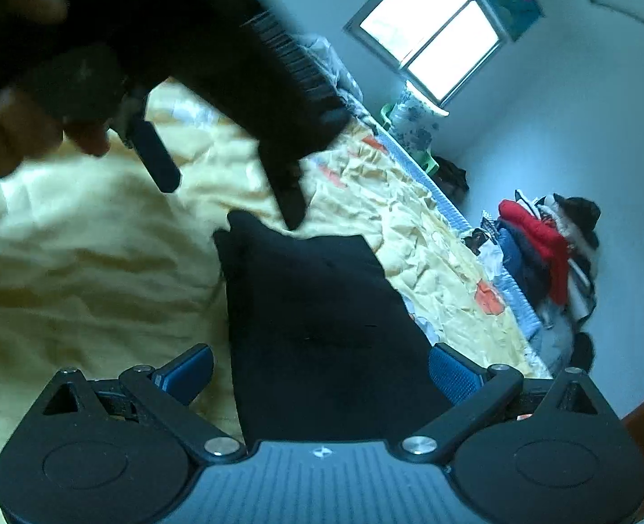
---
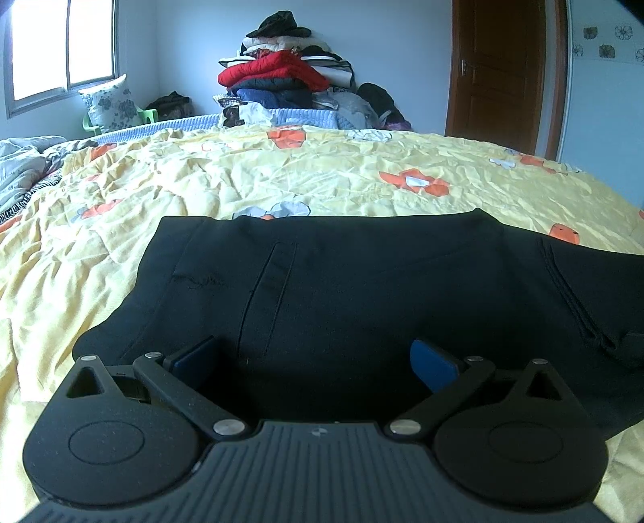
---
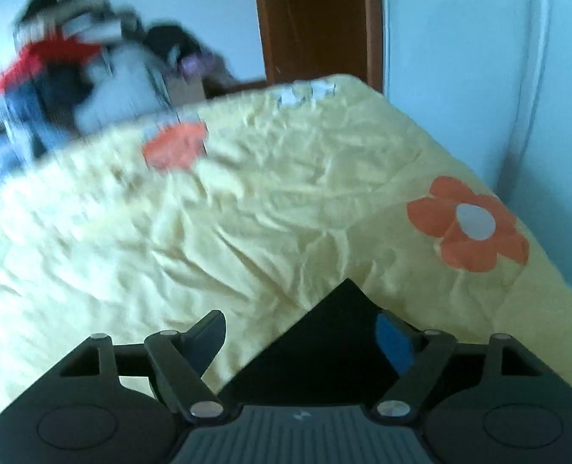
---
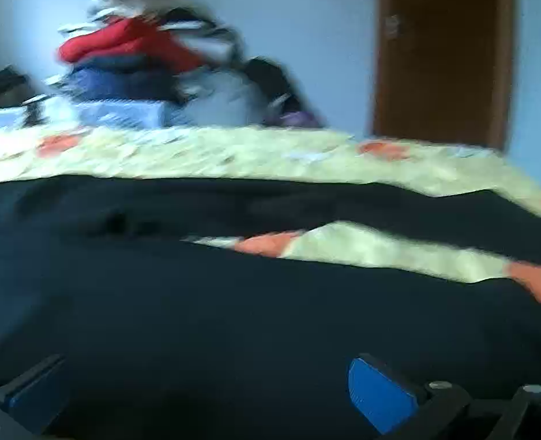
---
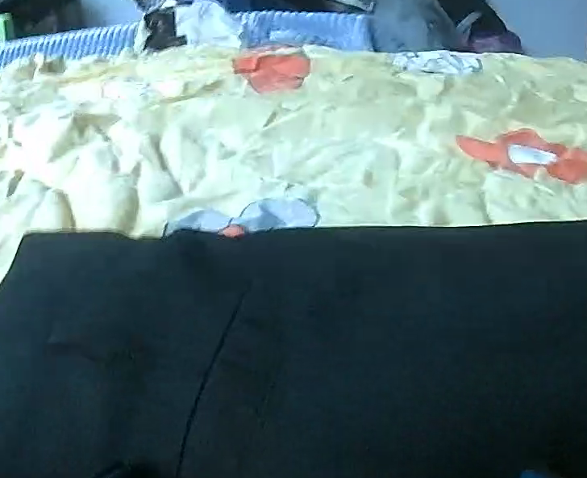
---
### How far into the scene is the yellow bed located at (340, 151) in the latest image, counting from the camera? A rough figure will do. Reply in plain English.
Estimated at 0.4 metres.

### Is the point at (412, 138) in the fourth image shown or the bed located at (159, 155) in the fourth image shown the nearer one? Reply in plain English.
It's the bed located at (159, 155) in the fourth image shown.

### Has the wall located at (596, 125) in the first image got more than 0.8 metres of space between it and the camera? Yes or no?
yes

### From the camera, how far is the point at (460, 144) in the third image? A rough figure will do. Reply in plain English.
Approximately 0.7 metres.

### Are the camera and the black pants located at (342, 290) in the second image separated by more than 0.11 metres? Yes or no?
yes

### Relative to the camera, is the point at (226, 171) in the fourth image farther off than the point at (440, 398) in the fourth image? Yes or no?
yes

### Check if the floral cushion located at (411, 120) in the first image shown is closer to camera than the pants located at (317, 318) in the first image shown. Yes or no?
no

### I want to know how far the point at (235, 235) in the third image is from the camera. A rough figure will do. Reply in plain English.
Looks like 0.2 metres.

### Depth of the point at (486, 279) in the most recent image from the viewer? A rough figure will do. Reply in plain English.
The camera is 0.2 metres from the point at (486, 279) in the most recent image.

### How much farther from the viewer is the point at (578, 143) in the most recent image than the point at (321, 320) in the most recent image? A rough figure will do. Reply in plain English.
About 0.2 metres further away.

